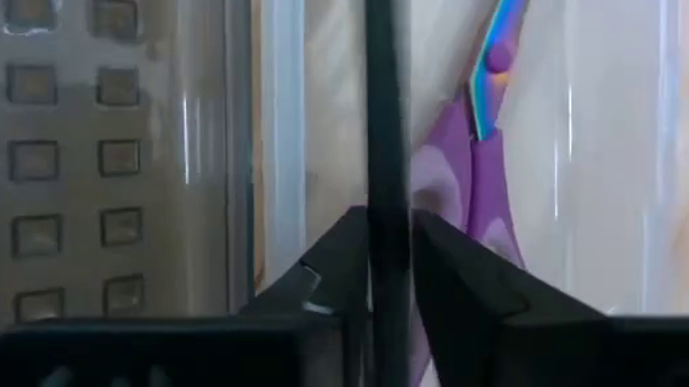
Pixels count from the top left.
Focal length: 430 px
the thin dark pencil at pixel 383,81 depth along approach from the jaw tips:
1.2 in
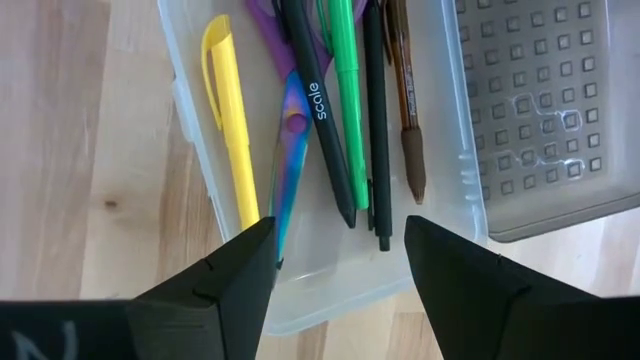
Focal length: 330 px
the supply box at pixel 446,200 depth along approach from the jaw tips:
3.7 in
